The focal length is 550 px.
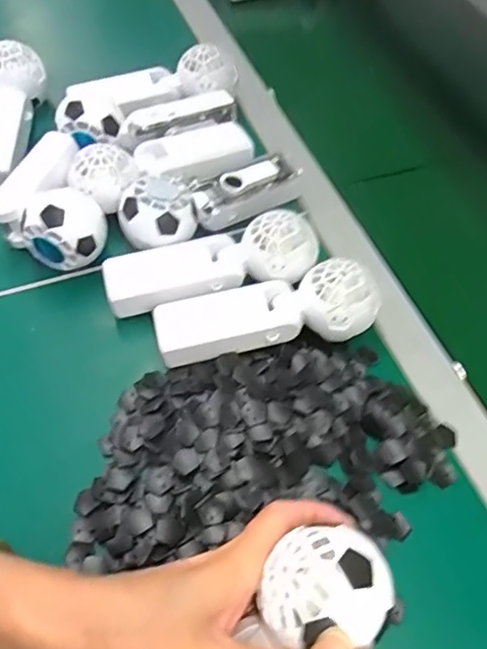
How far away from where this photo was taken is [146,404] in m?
0.404

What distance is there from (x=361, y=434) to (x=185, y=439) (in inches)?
5.02

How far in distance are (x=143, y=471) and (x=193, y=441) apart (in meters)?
0.040

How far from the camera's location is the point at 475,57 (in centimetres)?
99.1

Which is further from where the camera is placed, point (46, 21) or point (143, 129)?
point (46, 21)

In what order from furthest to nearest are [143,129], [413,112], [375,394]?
1. [413,112]
2. [143,129]
3. [375,394]

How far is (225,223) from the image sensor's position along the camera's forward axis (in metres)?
0.494

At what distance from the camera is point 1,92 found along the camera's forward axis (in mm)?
568

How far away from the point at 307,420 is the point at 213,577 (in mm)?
167

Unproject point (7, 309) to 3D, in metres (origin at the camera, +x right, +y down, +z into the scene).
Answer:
(-0.230, -0.013, 0.556)

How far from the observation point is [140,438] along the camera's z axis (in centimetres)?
39.1

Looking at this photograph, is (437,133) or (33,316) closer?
(33,316)

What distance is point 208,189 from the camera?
1.645ft

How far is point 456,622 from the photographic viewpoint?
0.330 metres

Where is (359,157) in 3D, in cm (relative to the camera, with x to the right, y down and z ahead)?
(22.7, -32.5, 108.7)

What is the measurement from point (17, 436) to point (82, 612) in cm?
44.0

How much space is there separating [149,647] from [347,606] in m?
0.085

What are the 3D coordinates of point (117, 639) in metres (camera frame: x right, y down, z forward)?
(-0.052, 0.131, 0.224)

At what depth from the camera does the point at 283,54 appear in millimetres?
880

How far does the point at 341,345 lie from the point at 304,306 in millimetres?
53

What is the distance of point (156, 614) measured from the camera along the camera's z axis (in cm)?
23.2

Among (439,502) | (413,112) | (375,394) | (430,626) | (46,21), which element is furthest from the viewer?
(413,112)

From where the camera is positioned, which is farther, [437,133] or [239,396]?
[437,133]
